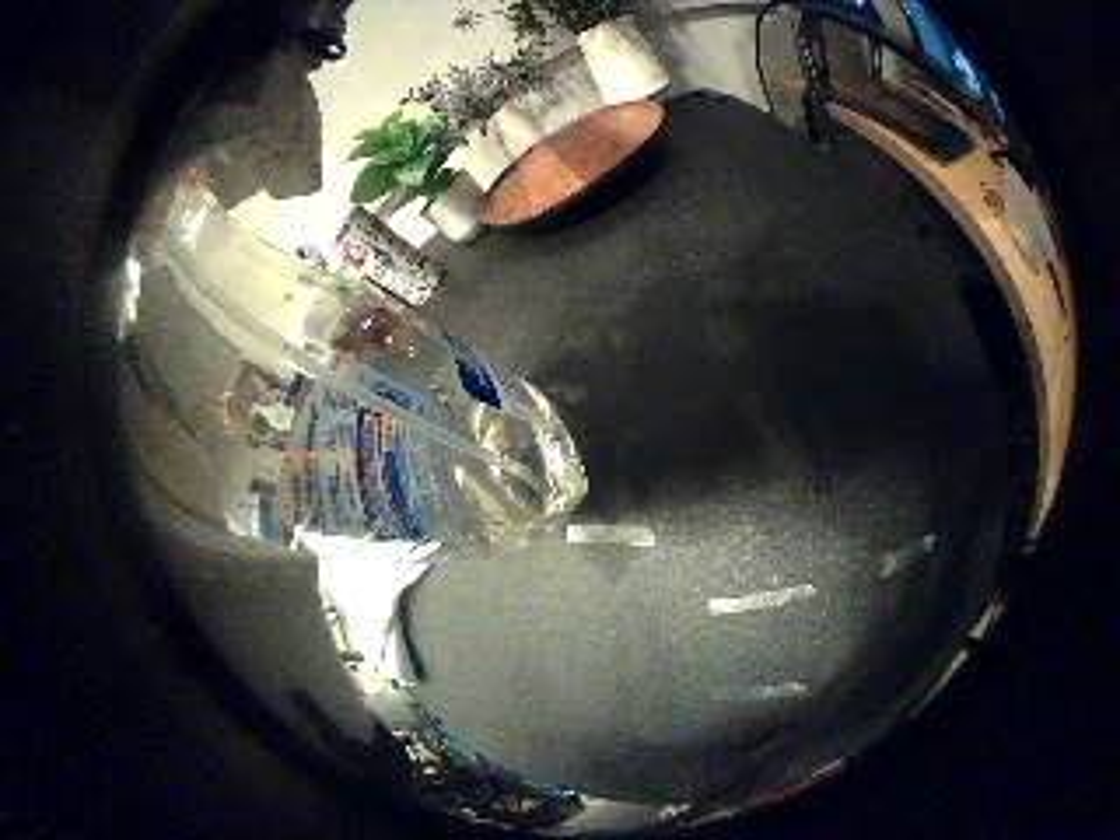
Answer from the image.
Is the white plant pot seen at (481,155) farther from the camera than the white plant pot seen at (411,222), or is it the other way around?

the white plant pot seen at (411,222)

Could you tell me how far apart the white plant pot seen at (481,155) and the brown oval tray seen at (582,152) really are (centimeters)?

26.7 cm

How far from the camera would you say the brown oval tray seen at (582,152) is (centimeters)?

25.8 cm

